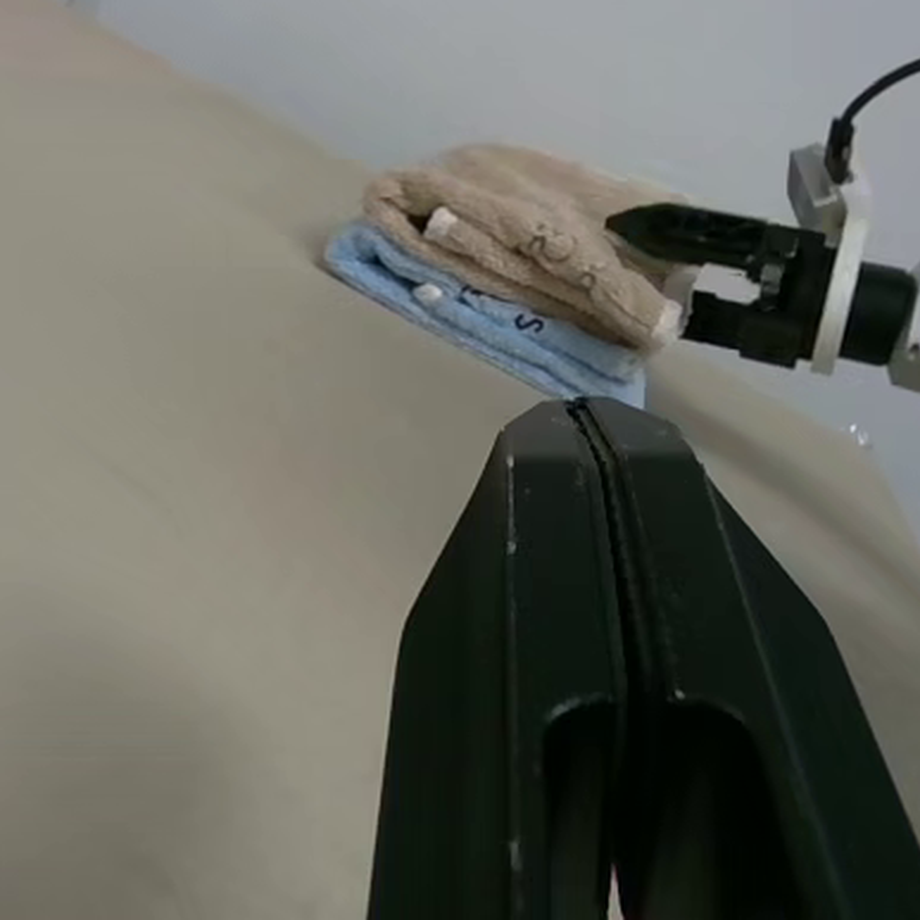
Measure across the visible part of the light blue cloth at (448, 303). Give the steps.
Physical size ≈ 16.4 cm
Opposite edges: (328, 244), (642, 398)
Apparent size = √((642 - 328)² + (398 - 244)²) = 350 px
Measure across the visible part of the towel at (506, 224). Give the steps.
Physical size ≈ 15.6 cm
Opposite edges: (374, 183), (689, 282)
Apparent size = √((689 - 374)² + (282 - 183)²) = 330 px
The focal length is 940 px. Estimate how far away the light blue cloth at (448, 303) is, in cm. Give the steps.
Distance from the camera = focal length · physical size / apparent size = 940 · 16.4 / 350 = 44.0 cm
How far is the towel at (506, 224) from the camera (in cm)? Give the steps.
Distance from the camera = focal length · physical size / apparent size = 940 · 15.6 / 330 = 44.4 cm
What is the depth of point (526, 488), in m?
0.073
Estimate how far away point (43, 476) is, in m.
0.205
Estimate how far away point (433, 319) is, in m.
0.431
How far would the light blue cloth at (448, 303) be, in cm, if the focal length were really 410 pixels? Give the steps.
Distance from the camera = focal length · physical size / apparent size = 410 · 16.4 / 350 = 19.2 cm
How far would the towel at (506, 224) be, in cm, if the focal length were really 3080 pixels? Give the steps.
Distance from the camera = focal length · physical size / apparent size = 3080 · 15.6 / 330 = 145.6 cm
